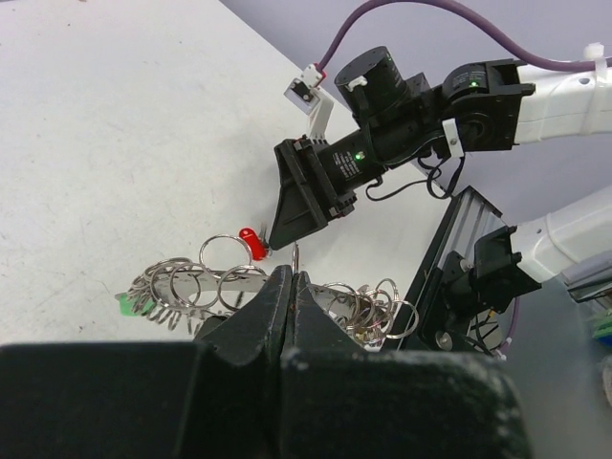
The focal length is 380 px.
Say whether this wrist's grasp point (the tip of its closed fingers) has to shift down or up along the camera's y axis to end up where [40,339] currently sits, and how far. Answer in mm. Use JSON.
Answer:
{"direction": "down", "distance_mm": 78}

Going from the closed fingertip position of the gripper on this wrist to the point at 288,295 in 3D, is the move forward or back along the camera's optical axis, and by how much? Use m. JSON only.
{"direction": "back", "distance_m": 0.035}

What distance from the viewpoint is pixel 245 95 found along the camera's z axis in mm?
639

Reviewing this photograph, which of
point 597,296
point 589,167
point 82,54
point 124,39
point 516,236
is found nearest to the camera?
point 516,236

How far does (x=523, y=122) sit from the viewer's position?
324 mm

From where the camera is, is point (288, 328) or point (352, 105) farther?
point (352, 105)

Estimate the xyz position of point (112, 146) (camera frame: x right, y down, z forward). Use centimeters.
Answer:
(-24.2, -11.0, 47.1)

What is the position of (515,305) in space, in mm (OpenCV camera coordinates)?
(368, 124, 647)

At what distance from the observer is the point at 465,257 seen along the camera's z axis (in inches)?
26.36

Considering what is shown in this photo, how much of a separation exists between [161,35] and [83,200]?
0.36 meters

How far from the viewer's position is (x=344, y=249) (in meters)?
0.55

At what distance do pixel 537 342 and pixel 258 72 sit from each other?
0.68 metres

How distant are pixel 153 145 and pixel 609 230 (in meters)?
0.56

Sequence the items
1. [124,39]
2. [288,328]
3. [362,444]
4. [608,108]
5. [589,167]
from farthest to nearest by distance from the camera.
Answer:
[589,167], [124,39], [608,108], [288,328], [362,444]

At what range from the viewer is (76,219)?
0.41m

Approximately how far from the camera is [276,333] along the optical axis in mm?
85

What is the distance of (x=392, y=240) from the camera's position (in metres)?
0.61

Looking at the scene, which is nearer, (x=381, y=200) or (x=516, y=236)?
(x=516, y=236)

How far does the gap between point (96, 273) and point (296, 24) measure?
0.64 m

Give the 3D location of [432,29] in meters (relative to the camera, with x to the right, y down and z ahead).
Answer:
(0.226, -0.360, 0.654)

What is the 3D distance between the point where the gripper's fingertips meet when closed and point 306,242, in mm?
380

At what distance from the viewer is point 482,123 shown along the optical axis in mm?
328

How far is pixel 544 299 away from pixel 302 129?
0.56 meters

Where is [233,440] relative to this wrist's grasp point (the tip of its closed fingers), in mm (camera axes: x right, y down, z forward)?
(-5, 14, -94)

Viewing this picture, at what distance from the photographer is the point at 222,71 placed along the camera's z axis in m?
0.64

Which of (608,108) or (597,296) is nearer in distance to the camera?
(608,108)
